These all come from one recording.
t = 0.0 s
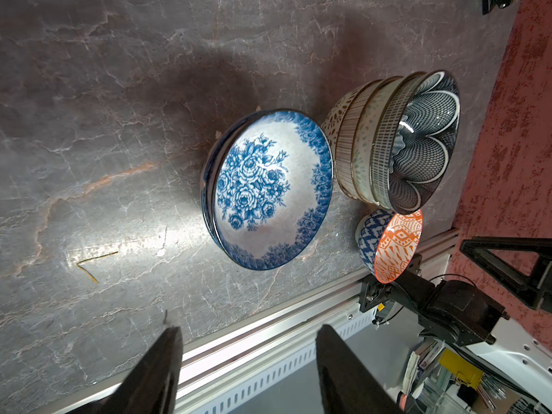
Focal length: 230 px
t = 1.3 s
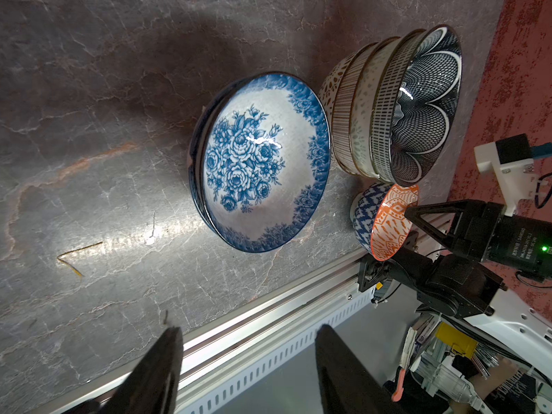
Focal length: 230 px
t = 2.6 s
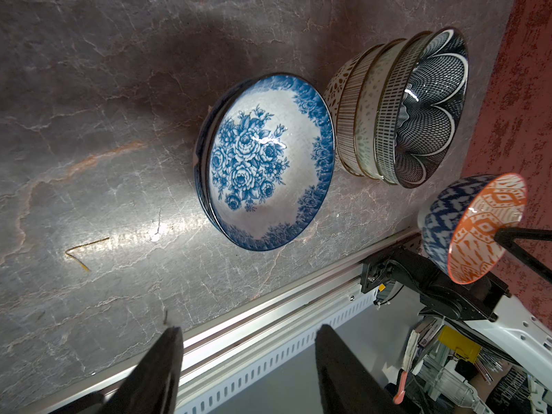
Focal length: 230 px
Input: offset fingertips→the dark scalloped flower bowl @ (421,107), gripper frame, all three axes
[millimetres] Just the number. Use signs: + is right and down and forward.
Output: (173, -65, 185)
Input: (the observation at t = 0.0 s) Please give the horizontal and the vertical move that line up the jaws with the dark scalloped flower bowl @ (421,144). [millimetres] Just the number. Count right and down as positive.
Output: (182, -31)
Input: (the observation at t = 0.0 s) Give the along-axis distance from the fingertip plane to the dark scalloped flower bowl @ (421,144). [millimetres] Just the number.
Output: 182
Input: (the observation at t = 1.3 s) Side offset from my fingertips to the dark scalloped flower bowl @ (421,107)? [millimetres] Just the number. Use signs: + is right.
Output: 172
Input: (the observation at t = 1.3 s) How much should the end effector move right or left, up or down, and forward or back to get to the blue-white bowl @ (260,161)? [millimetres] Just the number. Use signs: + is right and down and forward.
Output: (11, -26, 143)
